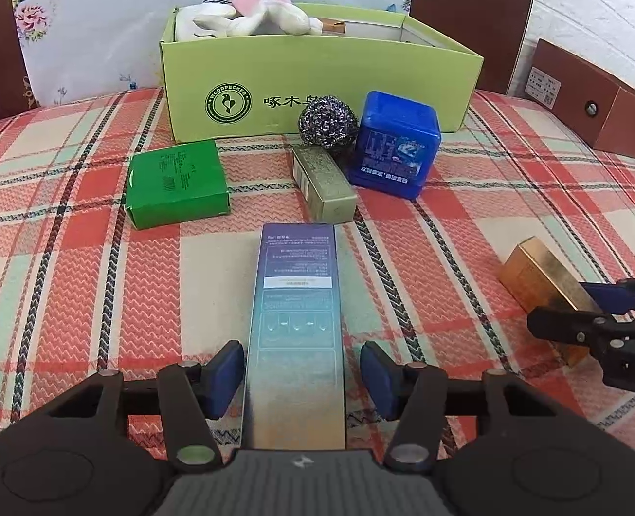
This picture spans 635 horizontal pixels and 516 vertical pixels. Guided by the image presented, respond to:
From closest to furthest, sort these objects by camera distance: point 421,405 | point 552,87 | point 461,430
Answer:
point 421,405
point 461,430
point 552,87

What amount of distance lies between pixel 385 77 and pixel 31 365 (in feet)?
1.037

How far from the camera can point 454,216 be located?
249 mm

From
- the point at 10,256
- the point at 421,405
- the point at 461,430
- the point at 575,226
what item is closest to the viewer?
the point at 421,405

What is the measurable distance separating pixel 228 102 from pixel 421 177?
0.153m

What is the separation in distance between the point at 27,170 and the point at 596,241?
1.699 feet

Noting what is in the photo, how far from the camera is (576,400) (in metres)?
0.158

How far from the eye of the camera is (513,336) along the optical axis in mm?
185

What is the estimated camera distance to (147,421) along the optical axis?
0.131 metres

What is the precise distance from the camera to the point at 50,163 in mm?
240

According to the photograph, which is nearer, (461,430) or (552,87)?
(461,430)

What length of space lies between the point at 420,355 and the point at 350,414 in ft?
0.159

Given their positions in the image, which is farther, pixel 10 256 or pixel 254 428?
pixel 10 256

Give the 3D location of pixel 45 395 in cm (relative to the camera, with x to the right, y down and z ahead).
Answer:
(-12.9, 6.6, 12.7)

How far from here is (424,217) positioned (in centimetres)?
24.3

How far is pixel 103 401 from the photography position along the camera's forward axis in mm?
71

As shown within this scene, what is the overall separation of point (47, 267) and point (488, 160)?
0.375m

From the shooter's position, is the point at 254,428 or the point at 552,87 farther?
the point at 552,87

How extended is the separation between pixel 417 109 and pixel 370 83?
5.9cm

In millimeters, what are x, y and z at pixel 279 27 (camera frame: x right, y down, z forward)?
(-27, -173, 230)

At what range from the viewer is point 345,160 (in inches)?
9.53

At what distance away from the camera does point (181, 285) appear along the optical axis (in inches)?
7.22

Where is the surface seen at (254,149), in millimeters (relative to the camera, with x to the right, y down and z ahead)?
(-49, -85, 271)
